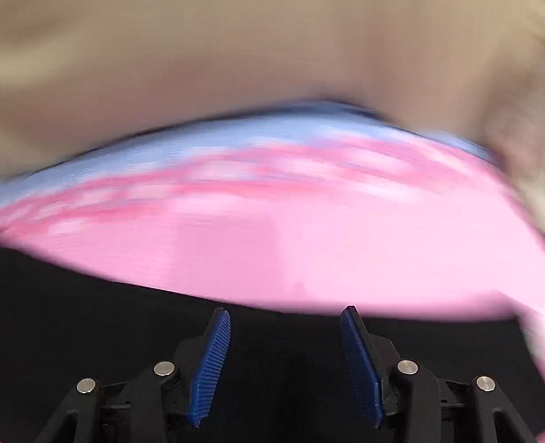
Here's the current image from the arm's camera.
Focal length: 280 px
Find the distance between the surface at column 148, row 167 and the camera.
From where the picture was taken, the surface at column 148, row 167 is about 34.2 cm away.

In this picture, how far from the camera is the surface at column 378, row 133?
From the look of it, the surface at column 378, row 133 is 34.3 cm from the camera.

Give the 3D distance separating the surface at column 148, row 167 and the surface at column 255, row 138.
A string stretched from the surface at column 148, row 167 to the surface at column 255, row 138 would measure 14.9 cm.

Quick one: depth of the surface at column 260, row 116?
The depth of the surface at column 260, row 116 is 39.6 cm.

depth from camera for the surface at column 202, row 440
The distance from the camera to the surface at column 202, row 440 comes out to 10.8 cm.

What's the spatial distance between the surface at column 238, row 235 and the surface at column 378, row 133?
A straight line from the surface at column 238, row 235 to the surface at column 378, row 133 would be 24.4 cm long.

